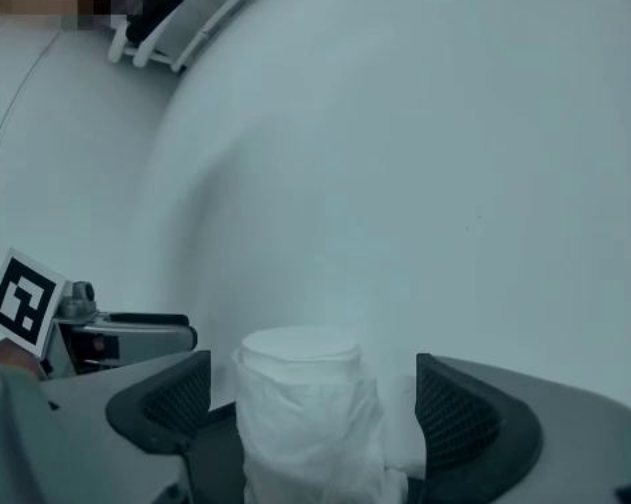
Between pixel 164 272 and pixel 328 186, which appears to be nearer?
pixel 328 186

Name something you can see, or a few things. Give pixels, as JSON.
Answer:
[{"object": "toilet paper roll", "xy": [306, 444]}]

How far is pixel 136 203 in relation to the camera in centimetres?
73.5

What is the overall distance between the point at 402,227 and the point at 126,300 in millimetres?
917

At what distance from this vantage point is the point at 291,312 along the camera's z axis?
178mm

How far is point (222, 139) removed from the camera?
1.014 ft

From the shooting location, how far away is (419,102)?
133 mm

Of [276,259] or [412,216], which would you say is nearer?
[412,216]

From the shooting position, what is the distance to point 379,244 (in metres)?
0.14

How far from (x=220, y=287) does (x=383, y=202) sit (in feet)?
0.73

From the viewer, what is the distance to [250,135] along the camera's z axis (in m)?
0.26

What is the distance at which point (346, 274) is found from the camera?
0.15m

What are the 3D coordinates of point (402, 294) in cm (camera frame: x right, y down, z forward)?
(5.9, 2.8, 12.9)

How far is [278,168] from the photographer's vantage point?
213 mm

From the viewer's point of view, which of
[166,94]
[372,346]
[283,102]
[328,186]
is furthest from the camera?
[166,94]

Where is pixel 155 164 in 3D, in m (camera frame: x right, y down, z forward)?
(-0.641, -0.359, 0.641)

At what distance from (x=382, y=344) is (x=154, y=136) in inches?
52.66

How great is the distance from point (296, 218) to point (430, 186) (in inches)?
4.55
